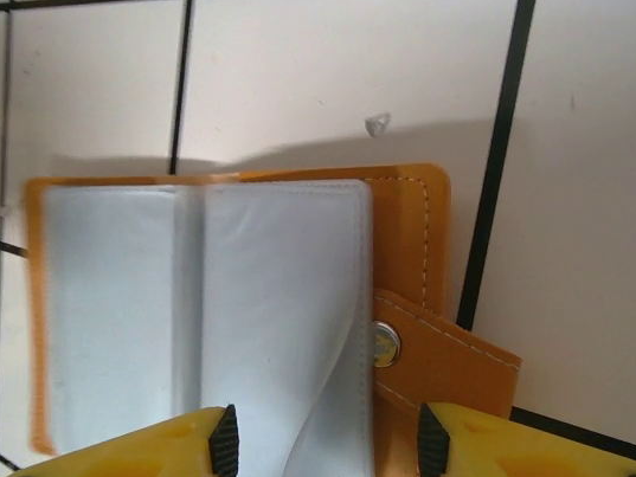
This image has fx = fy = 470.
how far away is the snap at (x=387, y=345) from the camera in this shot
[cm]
about 9.5 centimeters
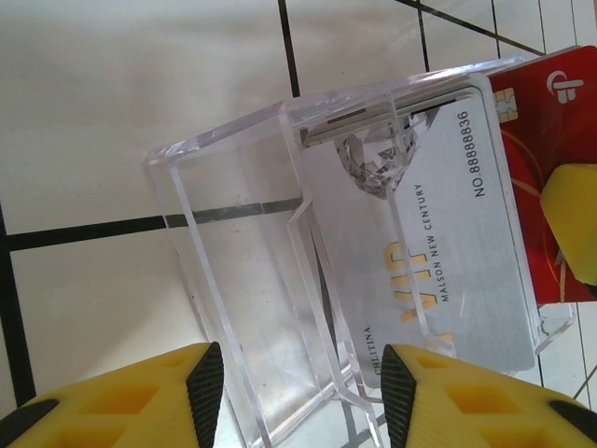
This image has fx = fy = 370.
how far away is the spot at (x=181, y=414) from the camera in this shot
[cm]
about 6.5 centimeters
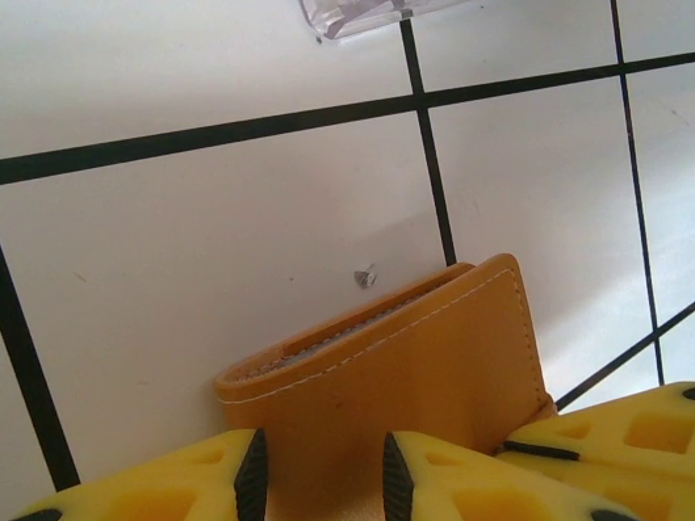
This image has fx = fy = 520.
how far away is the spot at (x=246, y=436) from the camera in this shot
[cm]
about 8.5 centimeters
